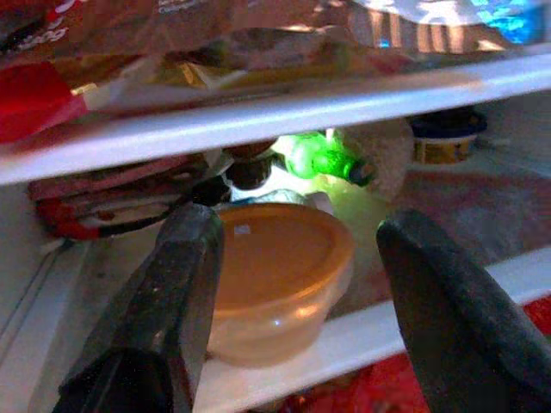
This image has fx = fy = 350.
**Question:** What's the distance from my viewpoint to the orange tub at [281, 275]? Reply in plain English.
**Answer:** The distance between the lens and the orange tub at [281, 275] is 8.3 inches.

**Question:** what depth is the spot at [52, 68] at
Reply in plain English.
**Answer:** The spot at [52, 68] sits 4.6 inches from the camera.

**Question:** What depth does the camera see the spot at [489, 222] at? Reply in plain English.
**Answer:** The depth of the spot at [489, 222] is 14.6 inches.

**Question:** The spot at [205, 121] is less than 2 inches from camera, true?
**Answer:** No.

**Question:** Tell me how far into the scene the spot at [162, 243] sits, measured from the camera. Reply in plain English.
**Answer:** The photo places the spot at [162, 243] at a depth of 3.1 inches.

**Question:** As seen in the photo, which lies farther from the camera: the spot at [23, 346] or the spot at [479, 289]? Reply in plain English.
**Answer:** From the camera's viewpoint, the farther of the spot at [23, 346] and the spot at [479, 289] is the spot at [23, 346].

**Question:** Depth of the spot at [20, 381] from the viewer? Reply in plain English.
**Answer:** The spot at [20, 381] appears at a camera distance of 9.0 inches.

